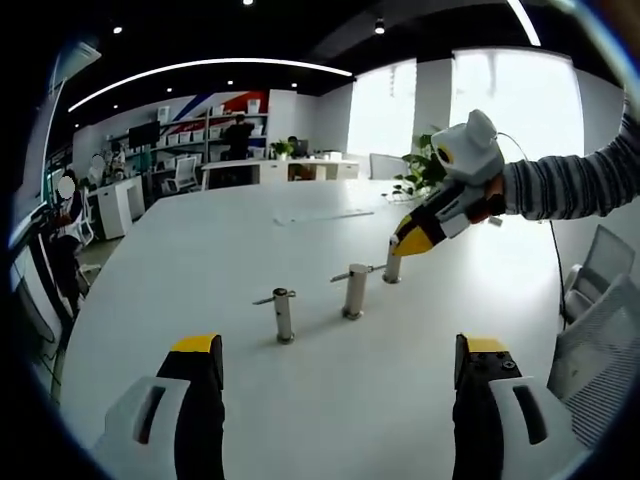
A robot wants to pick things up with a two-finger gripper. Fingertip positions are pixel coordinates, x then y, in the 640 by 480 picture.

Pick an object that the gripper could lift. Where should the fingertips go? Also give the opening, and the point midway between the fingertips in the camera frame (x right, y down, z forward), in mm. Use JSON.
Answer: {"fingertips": [[258, 321], [310, 311]], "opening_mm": 52, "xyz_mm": [-46, 68, 187]}

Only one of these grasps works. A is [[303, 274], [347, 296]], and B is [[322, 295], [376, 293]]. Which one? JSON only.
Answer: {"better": "B", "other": "finger_hits_object"}

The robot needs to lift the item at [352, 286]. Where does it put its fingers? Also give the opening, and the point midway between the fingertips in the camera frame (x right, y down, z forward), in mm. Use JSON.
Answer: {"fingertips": [[321, 296], [374, 287]], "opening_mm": 62, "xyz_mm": [17, 52, 227]}

